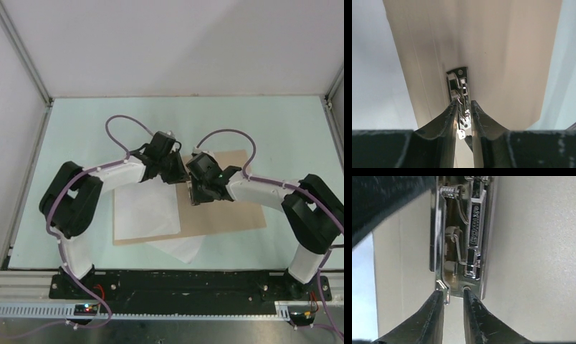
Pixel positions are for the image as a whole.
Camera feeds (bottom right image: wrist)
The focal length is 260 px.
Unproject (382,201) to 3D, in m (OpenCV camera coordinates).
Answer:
(-0.028, -0.020, 0.088)

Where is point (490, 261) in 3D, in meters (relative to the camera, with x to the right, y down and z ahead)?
(0.016, 0.001, 0.159)

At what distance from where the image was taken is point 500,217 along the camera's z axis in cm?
14.9

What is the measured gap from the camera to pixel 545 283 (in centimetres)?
15.8

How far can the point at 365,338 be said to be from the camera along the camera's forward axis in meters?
0.199

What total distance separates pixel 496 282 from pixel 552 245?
0.039m

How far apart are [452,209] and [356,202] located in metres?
0.071

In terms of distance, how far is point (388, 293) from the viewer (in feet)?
0.593

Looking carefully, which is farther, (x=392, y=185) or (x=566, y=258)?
(x=566, y=258)

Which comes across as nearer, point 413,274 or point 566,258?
point 566,258

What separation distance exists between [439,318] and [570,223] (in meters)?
0.088

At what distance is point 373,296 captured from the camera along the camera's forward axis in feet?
0.604

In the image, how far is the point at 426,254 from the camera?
16.5 centimetres

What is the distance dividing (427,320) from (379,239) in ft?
0.292

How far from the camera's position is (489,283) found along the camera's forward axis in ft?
0.538

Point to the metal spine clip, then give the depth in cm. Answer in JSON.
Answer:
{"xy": [464, 211], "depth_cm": 14.6}

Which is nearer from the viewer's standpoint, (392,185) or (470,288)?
(392,185)

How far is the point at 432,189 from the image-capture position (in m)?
0.147
